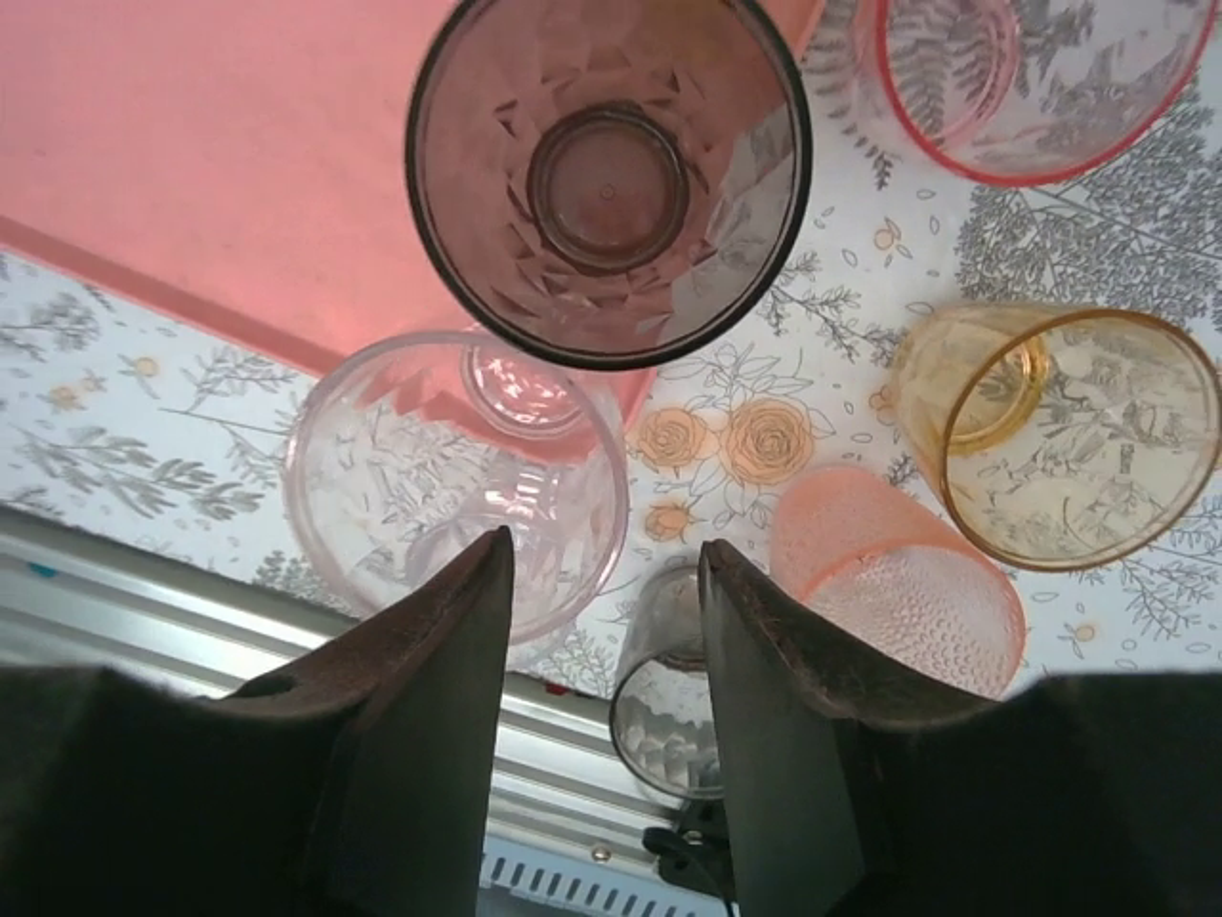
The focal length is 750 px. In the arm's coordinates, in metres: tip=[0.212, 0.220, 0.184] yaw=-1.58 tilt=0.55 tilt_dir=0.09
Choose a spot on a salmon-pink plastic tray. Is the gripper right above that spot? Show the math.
Salmon-pink plastic tray: at (201, 153)
Going straight down, the gripper lands at: (635, 376)
Gap right in the image ≈ -0.168 m
Gap up in the image ≈ 0.084 m
Image right, in the arm's axes = (cos(yaw), sin(yaw)) = (cos(-1.58), sin(-1.58)) = (-0.009, -1.000)
Image up, in the arm's axes = (-sin(yaw), cos(yaw)) = (1.000, -0.009)
Move = gap right × image right + gap up × image up = -0.168 × (-0.009, -1.000) + 0.084 × (1.000, -0.009) = (0.086, 0.167) m
New position = tip + move = (0.212, 0.220) + (0.086, 0.167) = (0.298, 0.387) m
Distance to move = √(0.086² + 0.167²) = 0.188 m
Lined up (within 0.02 m)? 0.188 ≥ 0.02, so no
